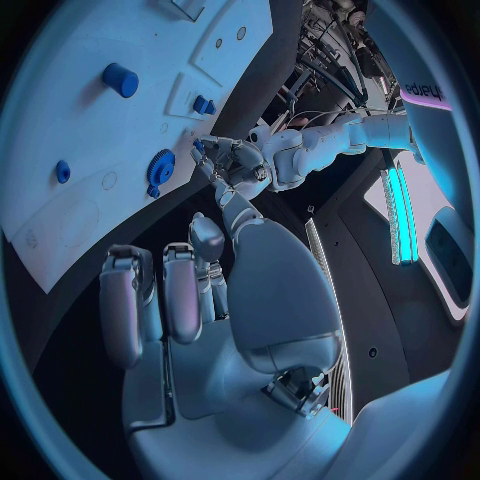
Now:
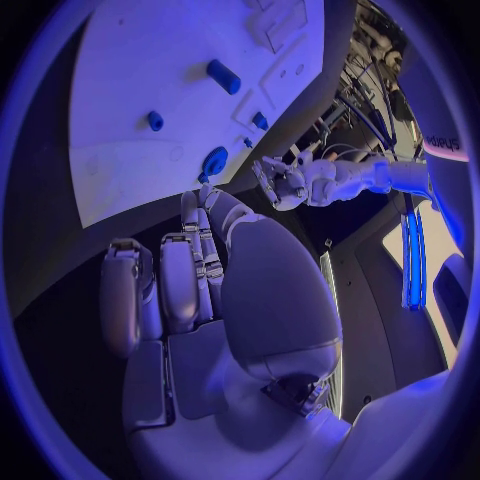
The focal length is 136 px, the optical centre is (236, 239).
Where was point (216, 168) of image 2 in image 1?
[163, 175]
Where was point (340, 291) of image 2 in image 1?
[329, 254]
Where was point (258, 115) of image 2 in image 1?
[198, 100]
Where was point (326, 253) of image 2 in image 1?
[310, 220]
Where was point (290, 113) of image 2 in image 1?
[244, 87]
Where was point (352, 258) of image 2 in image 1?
[336, 219]
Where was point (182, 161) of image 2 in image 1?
[120, 185]
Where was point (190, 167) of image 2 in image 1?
[133, 184]
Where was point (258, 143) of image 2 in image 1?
[211, 130]
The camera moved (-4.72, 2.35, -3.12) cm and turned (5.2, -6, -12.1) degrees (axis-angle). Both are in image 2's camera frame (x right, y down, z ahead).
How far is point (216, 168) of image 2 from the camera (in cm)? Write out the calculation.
In image 1: (163, 175)
Lens distortion: too large to triangulate
Estimated depth ≈ 26.7 cm
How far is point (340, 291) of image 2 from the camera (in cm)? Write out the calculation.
In image 1: (329, 254)
Lens distortion: too large to triangulate
Estimated depth ≈ 161.2 cm
